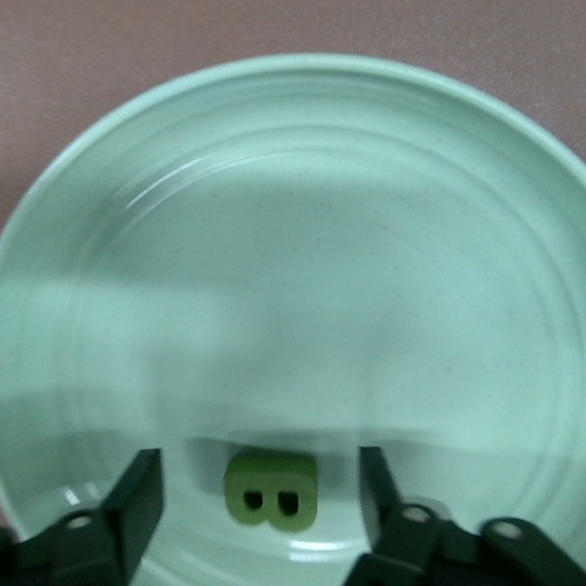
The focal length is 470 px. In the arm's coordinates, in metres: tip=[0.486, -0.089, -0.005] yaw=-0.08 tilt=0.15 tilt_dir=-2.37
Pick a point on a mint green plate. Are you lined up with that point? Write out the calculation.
Mint green plate: pixel (321, 255)
Spot straight below the gripper: (259, 466)
Gap right in the image ≈ 0.021 m
Gap up in the image ≈ 0.074 m
Image right, in the arm's axes = (cos(yaw), sin(yaw)) = (cos(-0.08), sin(-0.08)) = (0.997, -0.080)
Image up, in the arm's axes = (-sin(yaw), cos(yaw)) = (0.080, 0.997)
Move = gap right × image right + gap up × image up = 0.021 × (0.997, -0.080) + 0.074 × (0.080, 0.997) = (0.027, 0.072) m
Goal = tip + move = (0.486, -0.089) + (0.027, 0.072) = (0.513, -0.017) m
Distance to move = √(0.027² + 0.072²) = 0.077 m
Lined up (within 0.02 m)? 0.077 ≥ 0.02, so no
